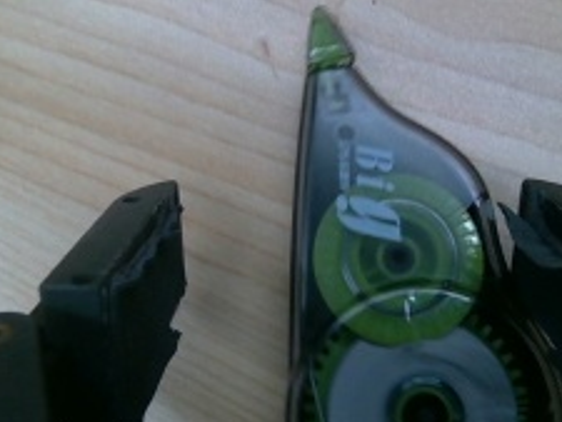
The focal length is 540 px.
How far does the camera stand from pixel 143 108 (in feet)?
0.393

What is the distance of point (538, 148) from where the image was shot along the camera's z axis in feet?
0.378

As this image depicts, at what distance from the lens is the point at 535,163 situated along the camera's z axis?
115mm

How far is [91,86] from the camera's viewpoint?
12.1 cm

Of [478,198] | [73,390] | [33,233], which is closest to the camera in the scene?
[73,390]

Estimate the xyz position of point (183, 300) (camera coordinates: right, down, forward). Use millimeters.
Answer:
(-20, 18, 114)

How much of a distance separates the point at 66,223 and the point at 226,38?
0.175 feet

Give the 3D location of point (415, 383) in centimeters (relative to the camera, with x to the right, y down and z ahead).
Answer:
(2.1, 2.6, 8.3)

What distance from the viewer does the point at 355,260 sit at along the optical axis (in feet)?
0.285

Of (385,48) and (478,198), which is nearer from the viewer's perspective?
(478,198)

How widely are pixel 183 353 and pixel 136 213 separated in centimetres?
4.3

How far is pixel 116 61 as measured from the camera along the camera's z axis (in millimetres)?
122

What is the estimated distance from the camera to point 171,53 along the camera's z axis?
0.121 metres

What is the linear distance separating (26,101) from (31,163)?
1.5cm

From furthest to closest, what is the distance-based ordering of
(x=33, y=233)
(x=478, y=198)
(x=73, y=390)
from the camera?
(x=33, y=233) → (x=478, y=198) → (x=73, y=390)

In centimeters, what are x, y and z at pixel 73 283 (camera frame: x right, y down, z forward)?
(-2.4, 0.8, 6.4)

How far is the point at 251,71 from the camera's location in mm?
120

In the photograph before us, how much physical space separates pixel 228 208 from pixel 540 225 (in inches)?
2.40

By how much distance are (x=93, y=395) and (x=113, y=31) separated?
86mm

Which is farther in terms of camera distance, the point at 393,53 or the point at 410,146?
the point at 393,53

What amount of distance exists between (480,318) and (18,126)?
102 millimetres

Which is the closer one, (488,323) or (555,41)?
(488,323)

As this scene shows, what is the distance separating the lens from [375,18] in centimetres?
12.1
